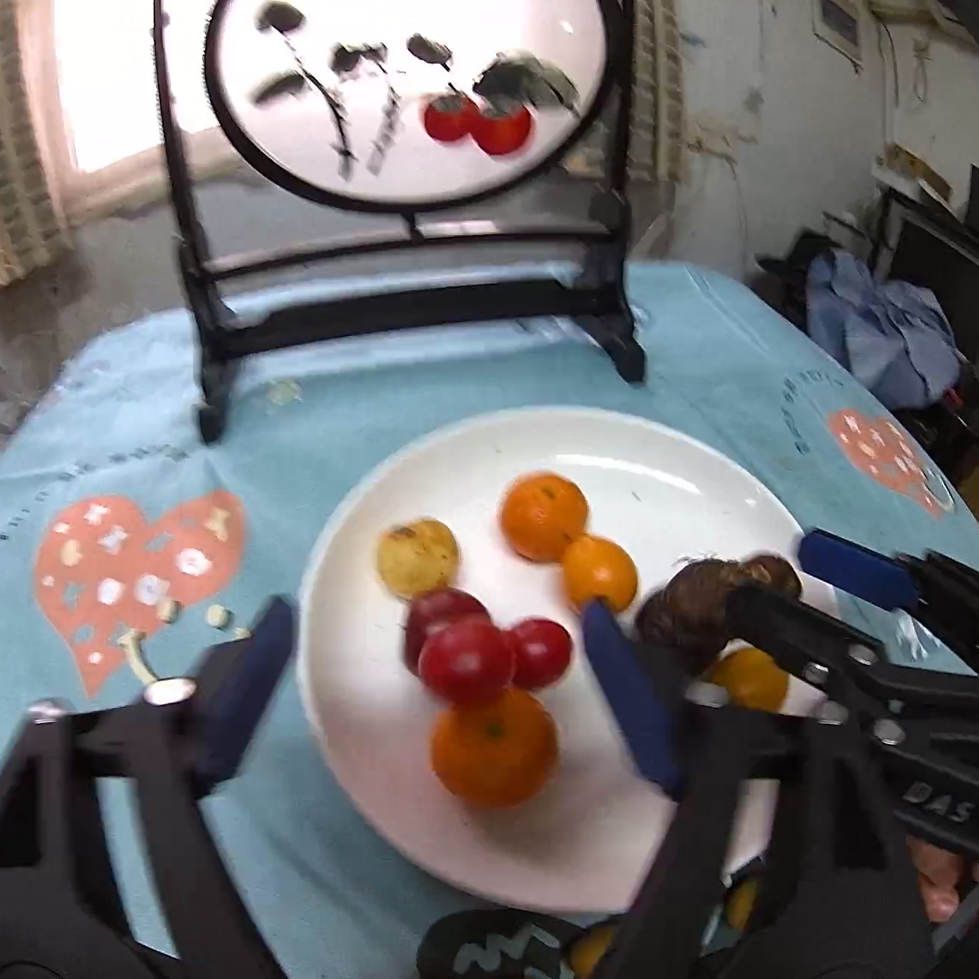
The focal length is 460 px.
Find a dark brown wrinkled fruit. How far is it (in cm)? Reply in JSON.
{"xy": [685, 607], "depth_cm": 15.5}
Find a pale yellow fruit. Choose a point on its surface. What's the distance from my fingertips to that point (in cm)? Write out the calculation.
Where the fingertips would meet: pixel (435, 598), depth ≈ 13.1 cm
Pale yellow fruit: pixel (418, 558), depth ≈ 19.3 cm
Forward = object depth − fingertip depth = 19.3 − 13.1 = 6.2 cm
Right of the fingertips ≈ -0.7 cm
Down from the fingertips ≈ -0.1 cm
Distance = √(forward² + right² + down²) = √(6.2² + (-0.7)² + (-0.1)²) = 6.2 cm
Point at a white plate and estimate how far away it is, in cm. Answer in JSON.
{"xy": [663, 468], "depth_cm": 25.3}
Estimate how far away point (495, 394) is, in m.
0.34
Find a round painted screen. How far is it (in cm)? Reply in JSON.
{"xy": [414, 99], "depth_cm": 24.2}
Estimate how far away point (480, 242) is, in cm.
32.5
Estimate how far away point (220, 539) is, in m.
0.24
